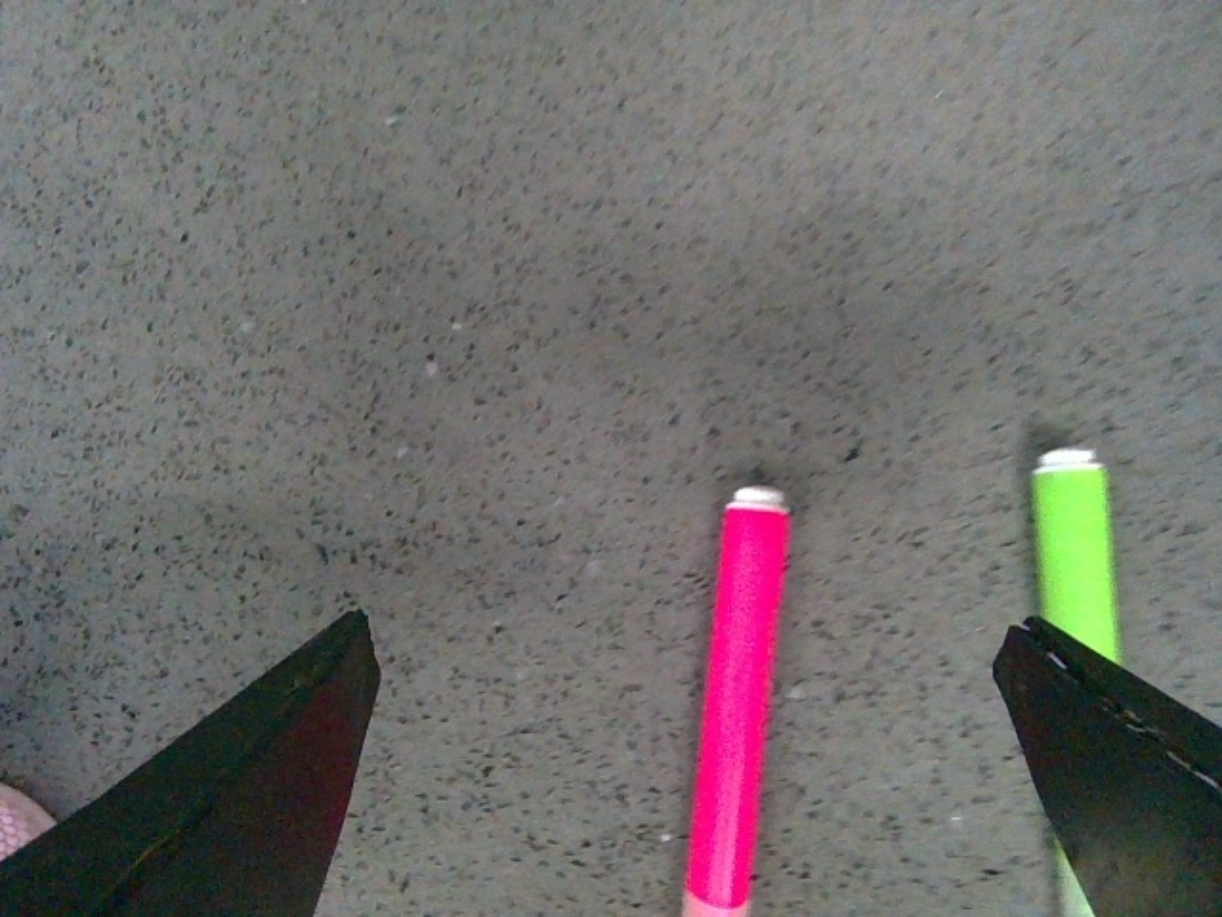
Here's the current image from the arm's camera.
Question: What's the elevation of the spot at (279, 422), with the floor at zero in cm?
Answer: 0.0 cm

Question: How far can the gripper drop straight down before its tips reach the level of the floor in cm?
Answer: 8.7 cm

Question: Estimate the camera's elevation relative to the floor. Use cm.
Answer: 18.9 cm

